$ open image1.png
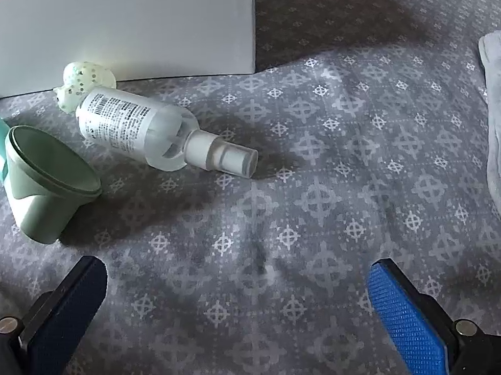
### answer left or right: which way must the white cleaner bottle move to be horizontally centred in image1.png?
right

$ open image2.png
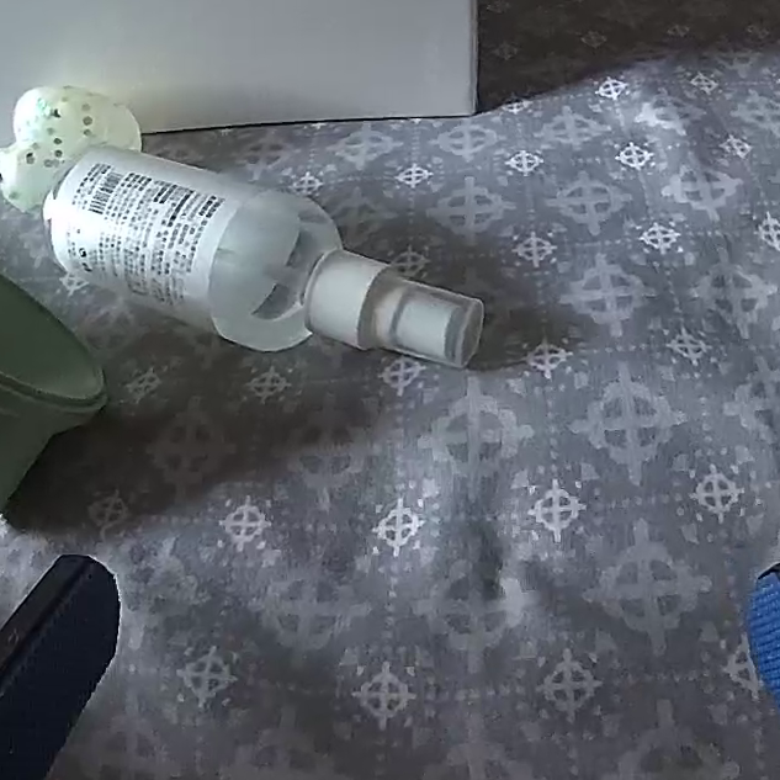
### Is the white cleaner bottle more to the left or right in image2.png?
left

